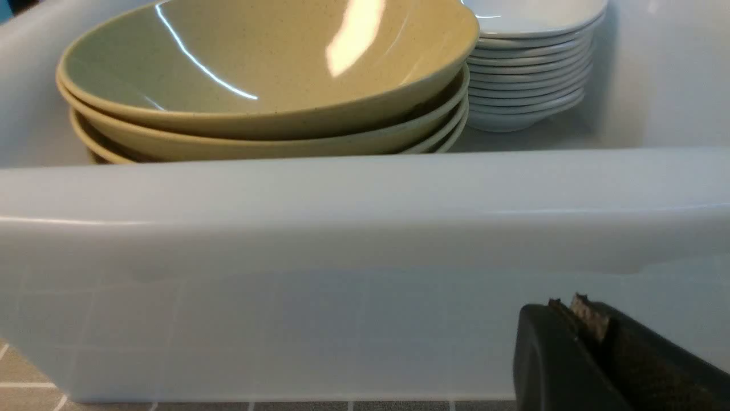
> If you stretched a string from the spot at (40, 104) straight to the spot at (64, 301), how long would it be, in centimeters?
~14.0 cm
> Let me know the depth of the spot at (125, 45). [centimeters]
30.6 cm, roughly.
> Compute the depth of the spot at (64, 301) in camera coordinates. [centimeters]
Its depth is about 17.0 cm.
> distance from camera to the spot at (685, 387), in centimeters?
The depth is 8.5 cm.
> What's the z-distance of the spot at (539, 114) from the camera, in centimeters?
Looks like 39.2 cm.
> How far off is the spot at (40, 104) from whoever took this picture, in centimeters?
It's 26.1 cm away.
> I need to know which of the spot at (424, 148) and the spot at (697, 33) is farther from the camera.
Probably the spot at (697, 33).
